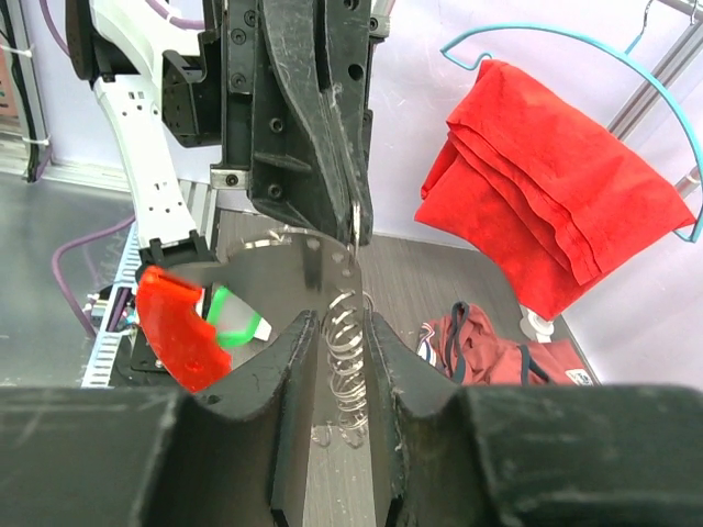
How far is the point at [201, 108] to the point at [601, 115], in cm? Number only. 81
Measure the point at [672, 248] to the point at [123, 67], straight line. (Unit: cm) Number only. 86
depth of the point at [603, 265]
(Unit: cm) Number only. 56
